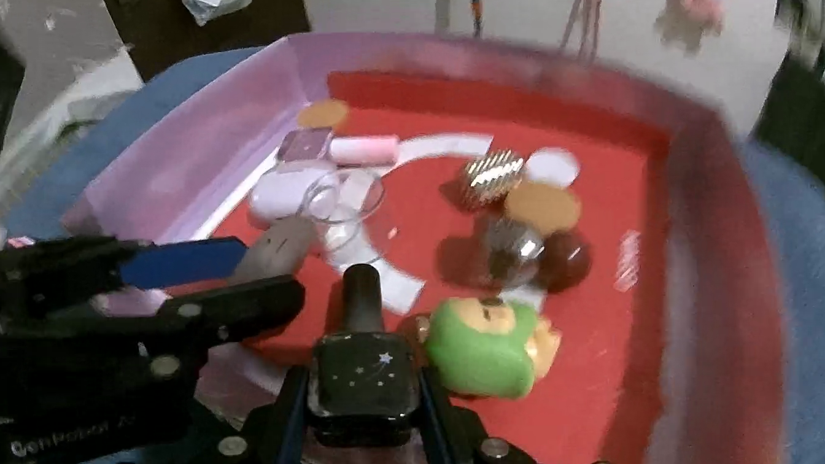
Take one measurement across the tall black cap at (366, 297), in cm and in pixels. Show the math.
Actual size ~ 1.5 cm
Edges: (343, 298), (381, 297)
Size in pixels = sqrt((381 - 343)**2 + (298 - 297)**2) = 38 px
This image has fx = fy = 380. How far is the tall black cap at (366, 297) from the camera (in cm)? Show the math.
Depth = focal length * actual size / size in pixels = 380 * 1.5 / 38 = 15.0 cm
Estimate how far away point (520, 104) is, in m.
0.206
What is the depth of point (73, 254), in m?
0.123
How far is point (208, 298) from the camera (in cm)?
11.2
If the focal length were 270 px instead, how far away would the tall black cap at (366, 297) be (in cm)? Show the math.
Depth = focal length * actual size / size in pixels = 270 * 1.5 / 38 = 10.7 cm
